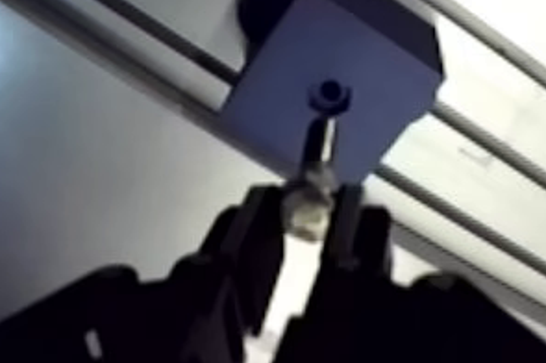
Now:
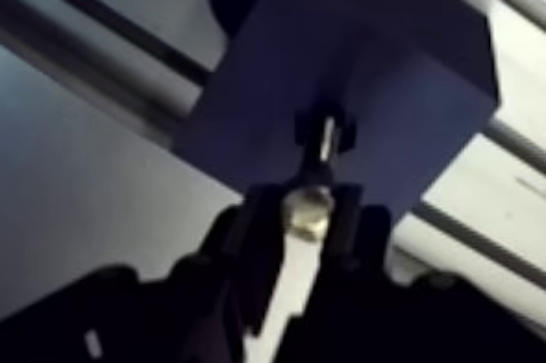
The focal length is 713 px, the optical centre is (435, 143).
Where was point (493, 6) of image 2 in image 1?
[438, 20]
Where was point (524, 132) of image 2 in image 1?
[461, 111]
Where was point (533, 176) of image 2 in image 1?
[471, 146]
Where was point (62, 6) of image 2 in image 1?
[118, 20]
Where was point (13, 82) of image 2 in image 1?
[76, 78]
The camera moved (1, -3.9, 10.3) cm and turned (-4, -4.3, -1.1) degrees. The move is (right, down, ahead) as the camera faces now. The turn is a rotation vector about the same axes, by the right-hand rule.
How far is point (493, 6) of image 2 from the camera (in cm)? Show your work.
Match in image 1: (438, 20)
Lens distortion: small
Without the rotation = (438, 20) rotated by (4, 4.3, 1.1) degrees = (495, -32)
Shift in y = -32 - 6 = -38 px
Pixels from centre = -32 - 143 = -175 px
Depth = (focal length · move down - pixels from centre · move ahead) / shift = (713 · (-3.9) - (-175) · 10.3) / (-38) = (-2780.7 - (-1802.5)) / (-38) = -978.2 / (-38) = 25.7 cm
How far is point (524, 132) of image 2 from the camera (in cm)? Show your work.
Match in image 1: (461, 111)
Lens distortion: small
Without the rotation = (461, 111) rotated by (4, 4.3, 1.1) degrees = (516, 62)
Shift in y = 62 - 132 = -70 px
Pixels from centre = 62 - 143 = -81 px
Depth = (focal length · move down - pixels from centre · move ahead) / shift = (713 · (-3.9) - (-81) · 10.3) / (-70) = (-2780.7 - (-834.3)) / (-70) = -1946.4 / (-70) = 27.8 cm
